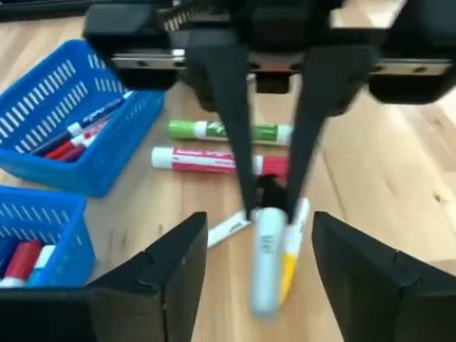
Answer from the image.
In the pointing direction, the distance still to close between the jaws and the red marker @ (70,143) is 17 cm.
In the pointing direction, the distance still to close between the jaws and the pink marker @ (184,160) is 15 cm.
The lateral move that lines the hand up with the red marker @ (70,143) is 16 cm to the left.
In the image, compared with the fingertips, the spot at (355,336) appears lower.
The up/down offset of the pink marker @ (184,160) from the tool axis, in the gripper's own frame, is 2 cm down.
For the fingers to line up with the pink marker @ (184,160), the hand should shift 5 cm to the left.
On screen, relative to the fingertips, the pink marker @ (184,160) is higher.
